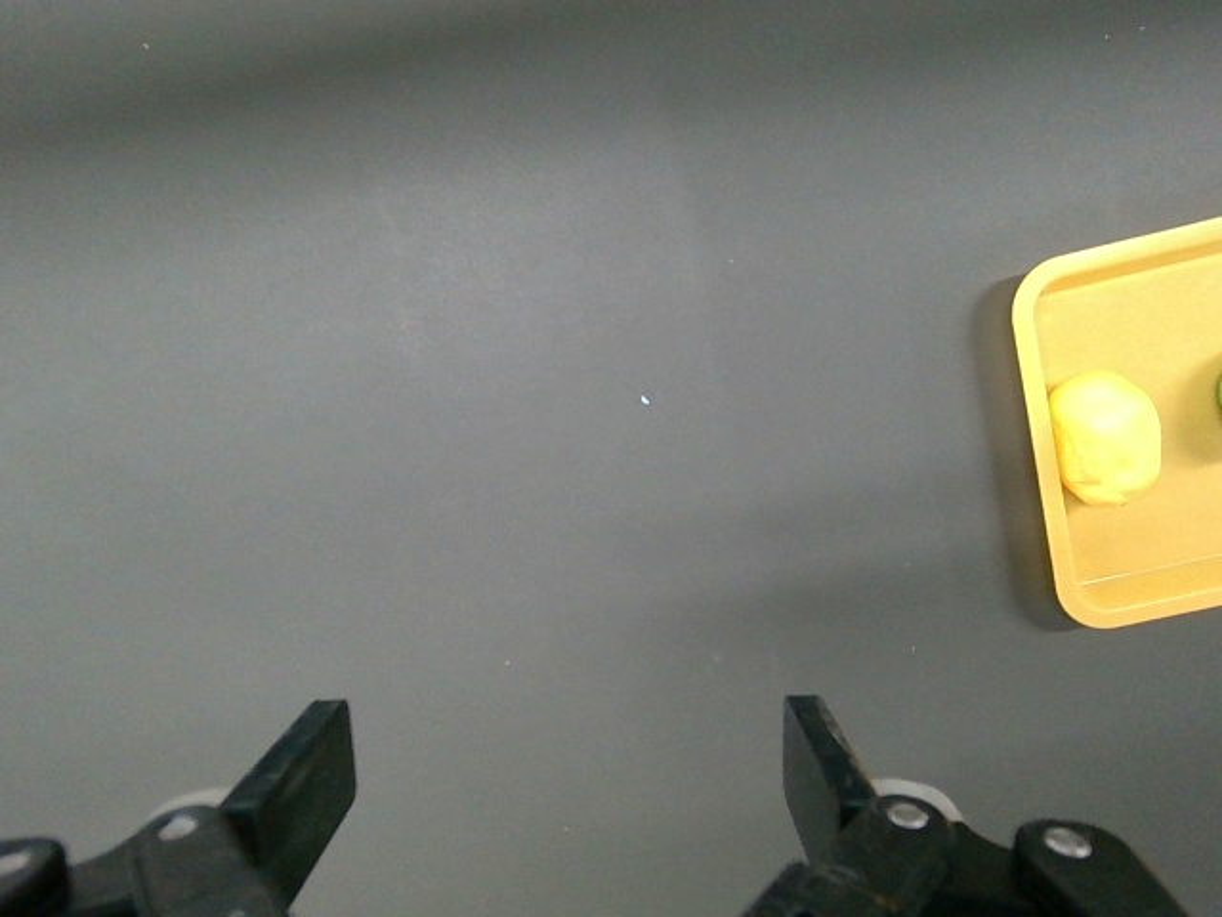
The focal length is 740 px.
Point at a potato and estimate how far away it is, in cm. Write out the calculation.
Location: (1106, 436)
Endpoints: (1099, 372), (1116, 504)
Span in the image = sqrt((1116 - 1099)^2 + (504 - 372)^2) = 133 px
Real span ≈ 8.9 cm
Depth = focal length * real span / span in the image = 740 * 8.9 / 133 = 49.5 cm
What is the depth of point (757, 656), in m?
0.559
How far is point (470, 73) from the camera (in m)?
0.507
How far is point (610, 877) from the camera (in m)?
0.587
